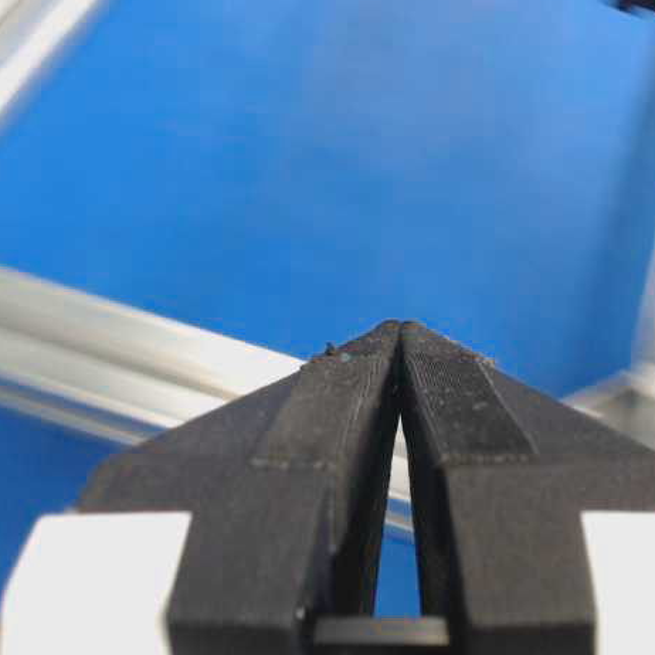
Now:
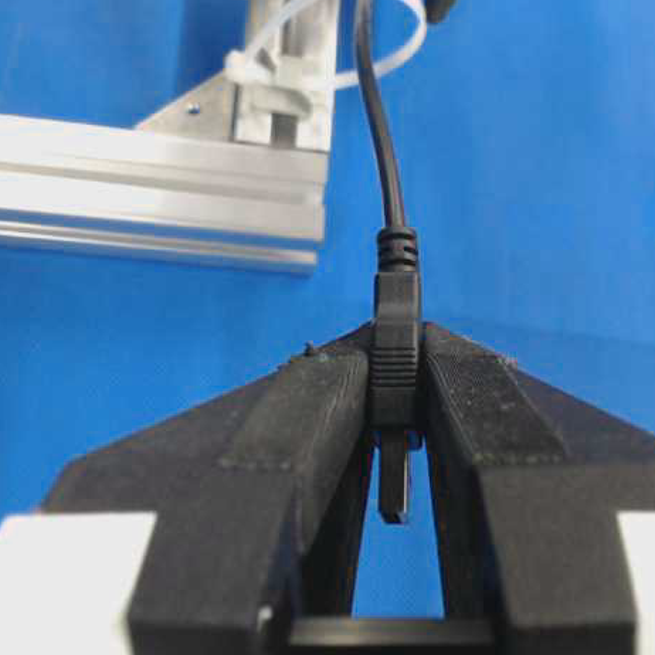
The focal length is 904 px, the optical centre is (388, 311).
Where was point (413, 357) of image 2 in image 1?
moved
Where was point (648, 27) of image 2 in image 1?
out of view
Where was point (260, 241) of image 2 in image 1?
hidden
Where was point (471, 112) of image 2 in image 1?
out of view
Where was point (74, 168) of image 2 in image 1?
hidden
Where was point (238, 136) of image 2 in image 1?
hidden
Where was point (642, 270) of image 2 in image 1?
out of view
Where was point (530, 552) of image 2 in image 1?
on the gripper
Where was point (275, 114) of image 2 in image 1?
out of view
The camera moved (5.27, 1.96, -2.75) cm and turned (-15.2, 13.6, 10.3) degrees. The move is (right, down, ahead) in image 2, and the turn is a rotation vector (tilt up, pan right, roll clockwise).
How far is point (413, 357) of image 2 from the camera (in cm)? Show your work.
Match in image 1: it moved, so can't triangulate
Estimated depth ≈ 13.9 cm
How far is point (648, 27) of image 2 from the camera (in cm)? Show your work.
Match in image 1: out of view, so can't triangulate
Estimated depth ≈ 35.5 cm
